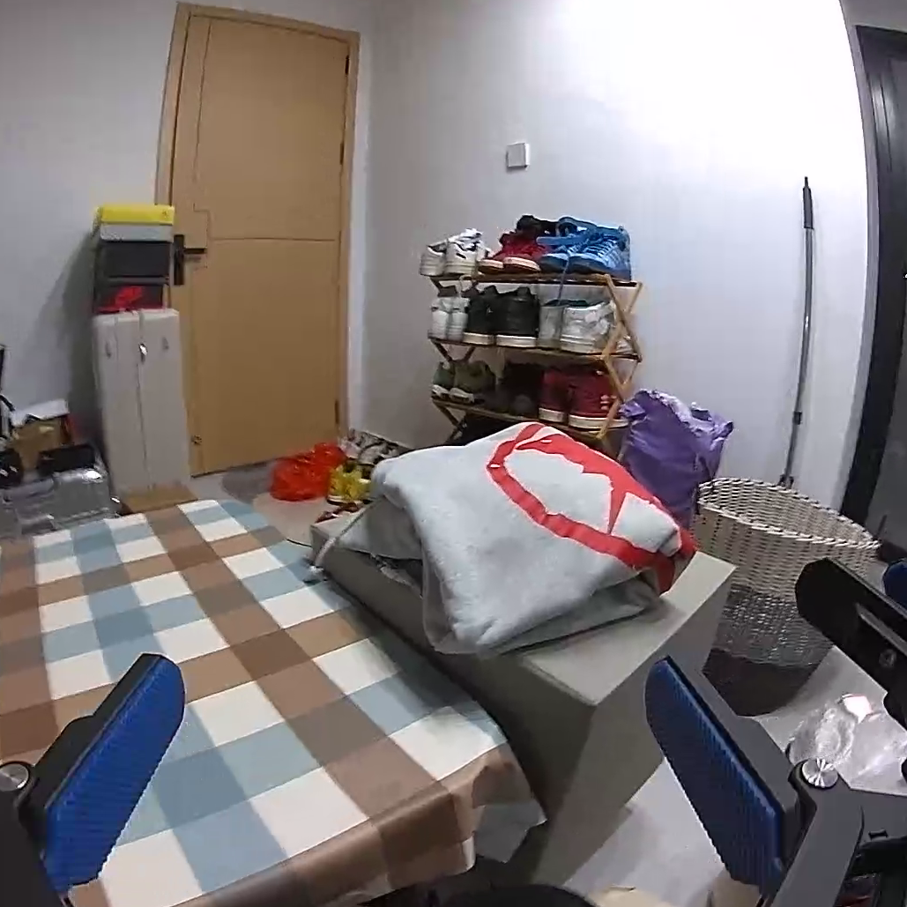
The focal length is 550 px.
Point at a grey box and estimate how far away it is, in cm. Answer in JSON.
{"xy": [68, 498], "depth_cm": 117.2}
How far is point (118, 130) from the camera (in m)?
1.370
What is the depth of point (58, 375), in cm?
157.2
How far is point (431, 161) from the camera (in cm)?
181.7
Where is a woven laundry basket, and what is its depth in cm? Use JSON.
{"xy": [744, 653], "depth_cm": 91.4}
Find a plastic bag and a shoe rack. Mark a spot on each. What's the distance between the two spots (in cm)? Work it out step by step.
Plastic bag: pixel (298, 479), depth: about 190.4 cm
Shoe rack: pixel (621, 355), depth: about 134.4 cm
Difference across the image: about 101.2 cm
Depth difference = 190.4 - 134.4 = 56.0 cm
Distance = sqrt(difference across the image^2 + depth difference^2) = sqrt(101.2^2 + 56.0^2) = 115.7 cm
